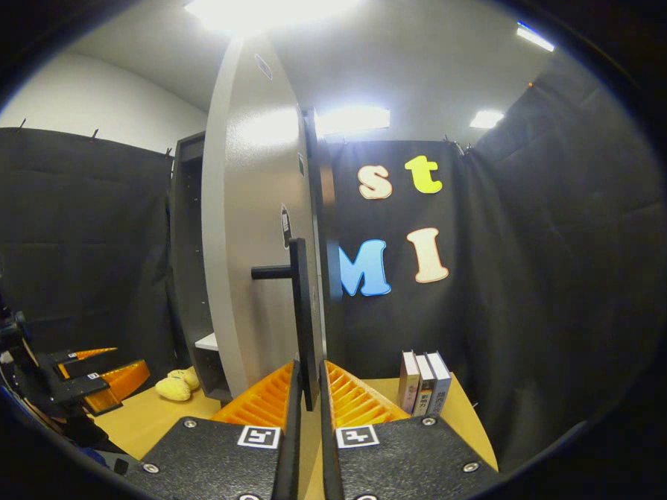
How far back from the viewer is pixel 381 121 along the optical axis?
8.746 ft

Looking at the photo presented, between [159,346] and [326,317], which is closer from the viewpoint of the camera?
[326,317]

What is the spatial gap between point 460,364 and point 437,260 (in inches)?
23.94

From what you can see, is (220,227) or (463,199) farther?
(463,199)

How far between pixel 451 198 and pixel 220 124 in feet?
4.150

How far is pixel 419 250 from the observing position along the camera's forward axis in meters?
1.103

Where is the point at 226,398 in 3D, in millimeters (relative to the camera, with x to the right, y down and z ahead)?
(-288, 476, 497)

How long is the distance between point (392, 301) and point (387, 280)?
114mm

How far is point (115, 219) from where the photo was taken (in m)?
0.770

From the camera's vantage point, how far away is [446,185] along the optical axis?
1170 millimetres

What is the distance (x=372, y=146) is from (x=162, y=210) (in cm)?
129.6

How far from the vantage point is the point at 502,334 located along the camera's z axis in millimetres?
727

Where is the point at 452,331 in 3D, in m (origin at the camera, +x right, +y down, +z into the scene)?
(0.580, 0.430, 0.977)

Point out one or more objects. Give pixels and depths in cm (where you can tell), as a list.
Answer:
- wooden table (145, 422)
- yellow plush toy (176, 387): 53.9 cm
- black door handle (299, 311)

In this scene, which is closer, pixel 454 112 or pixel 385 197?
pixel 385 197

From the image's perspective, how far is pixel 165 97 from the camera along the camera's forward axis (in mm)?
1271

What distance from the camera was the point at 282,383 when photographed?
0.109 m

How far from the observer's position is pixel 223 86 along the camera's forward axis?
12.1 centimetres
